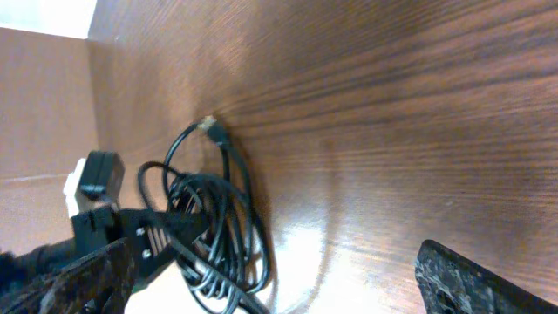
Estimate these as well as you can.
Range to point (176,229)? A rough figure will do.
Roughly 25 cm.
Range to point (511,21)? A rough figure will do.
Roughly 10 cm.
Range to point (460,193)? A rough figure will do.
Roughly 12 cm.
Range to point (42,58)? A rough figure will do.
Roughly 82 cm.
Range to point (154,58)? A rough figure will do.
Roughly 39 cm.
Range to point (430,208)? A rough figure will do.
Roughly 13 cm.
What is the true 3D distance from point (511,21) to point (42,58)? A rough figure will do.
approx 107 cm
